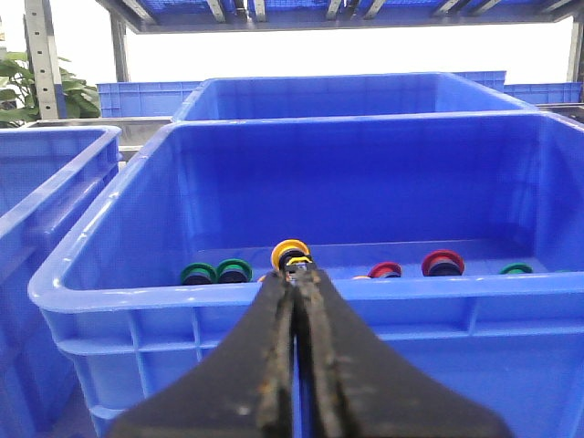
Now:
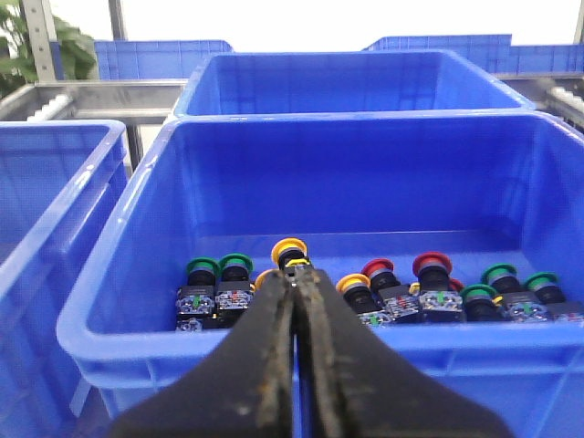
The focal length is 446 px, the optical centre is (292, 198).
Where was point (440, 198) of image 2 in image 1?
[446, 204]
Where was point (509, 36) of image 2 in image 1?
[504, 72]
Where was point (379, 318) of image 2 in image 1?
hidden
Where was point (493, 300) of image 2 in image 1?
hidden
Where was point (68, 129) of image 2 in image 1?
[63, 134]
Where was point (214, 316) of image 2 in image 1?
hidden
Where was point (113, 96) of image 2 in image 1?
hidden
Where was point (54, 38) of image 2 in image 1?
[59, 83]
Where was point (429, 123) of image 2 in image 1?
[431, 124]
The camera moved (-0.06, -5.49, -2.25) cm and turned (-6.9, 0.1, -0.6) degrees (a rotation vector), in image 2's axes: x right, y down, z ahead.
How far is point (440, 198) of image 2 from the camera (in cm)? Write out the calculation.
In image 1: (446, 204)
Lens distortion: small
Without the rotation = (446, 204) rotated by (6.9, -0.1, 0.6) degrees = (446, 152)
Shift in y = 152 - 198 = -46 px
Pixels from centre = 152 - 198 = -46 px
Depth = (focal length * move down - pixels from centre * move ahead) / shift = (446 * (-5.49) - (-46) * (-2.25)) / (-46) = (-2448.54 - 103.5) / (-46) = -2552.04 / (-46) = 55.5 cm
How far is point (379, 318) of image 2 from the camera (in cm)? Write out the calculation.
In image 1: hidden, so can't triangulate
Estimated depth: about 42.9 cm
